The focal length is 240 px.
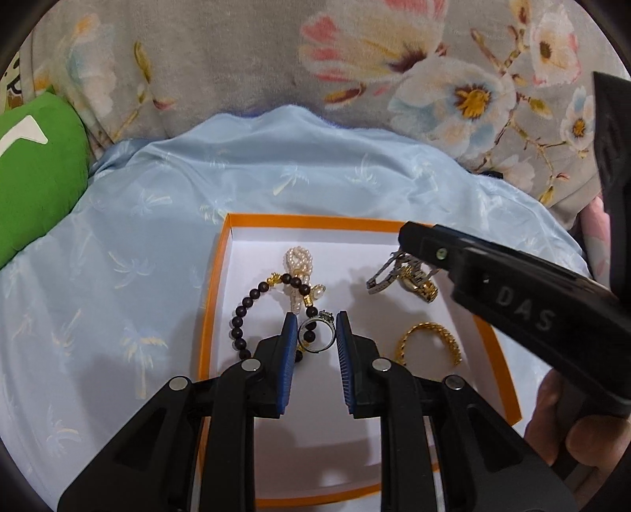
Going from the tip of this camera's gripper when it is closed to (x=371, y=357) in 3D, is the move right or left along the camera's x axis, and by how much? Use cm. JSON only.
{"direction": "right", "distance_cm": 2.1}

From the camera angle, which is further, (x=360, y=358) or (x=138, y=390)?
(x=138, y=390)

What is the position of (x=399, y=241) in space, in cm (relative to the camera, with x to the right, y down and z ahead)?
(5.0, -0.9, 14.0)

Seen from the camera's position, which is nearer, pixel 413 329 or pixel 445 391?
pixel 445 391

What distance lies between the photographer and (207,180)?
25.3cm

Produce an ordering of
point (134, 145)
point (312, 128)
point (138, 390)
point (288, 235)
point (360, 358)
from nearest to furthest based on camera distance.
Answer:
point (360, 358), point (138, 390), point (288, 235), point (312, 128), point (134, 145)

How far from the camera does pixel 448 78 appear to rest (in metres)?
0.233

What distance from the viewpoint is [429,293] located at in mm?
198

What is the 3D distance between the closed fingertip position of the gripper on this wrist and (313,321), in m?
0.027

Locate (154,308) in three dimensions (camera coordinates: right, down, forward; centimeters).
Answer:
(-12.1, 4.0, 15.1)

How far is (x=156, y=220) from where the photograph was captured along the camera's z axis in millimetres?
209

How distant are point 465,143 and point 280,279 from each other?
384 millimetres

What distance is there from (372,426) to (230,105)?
387 mm

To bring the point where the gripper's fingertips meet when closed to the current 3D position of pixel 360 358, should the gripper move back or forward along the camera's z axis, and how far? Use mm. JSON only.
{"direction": "back", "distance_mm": 50}

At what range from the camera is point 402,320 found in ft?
0.603

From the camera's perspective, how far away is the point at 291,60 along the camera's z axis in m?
0.231

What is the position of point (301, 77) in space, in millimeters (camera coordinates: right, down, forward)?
(-19, -233, 253)

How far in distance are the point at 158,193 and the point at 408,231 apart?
10.19 inches

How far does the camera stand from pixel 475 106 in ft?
0.853

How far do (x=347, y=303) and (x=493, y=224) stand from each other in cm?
25.1

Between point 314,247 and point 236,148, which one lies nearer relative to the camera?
point 314,247

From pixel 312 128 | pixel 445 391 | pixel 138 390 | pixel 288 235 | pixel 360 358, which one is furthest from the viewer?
pixel 312 128

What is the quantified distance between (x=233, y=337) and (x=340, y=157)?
0.226 meters

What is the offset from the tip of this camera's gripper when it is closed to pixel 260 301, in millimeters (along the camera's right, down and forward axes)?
(-41, -1, 47)

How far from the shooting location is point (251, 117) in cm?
28.7

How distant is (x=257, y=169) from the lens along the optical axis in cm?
27.1

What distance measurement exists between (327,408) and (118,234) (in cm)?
24.2
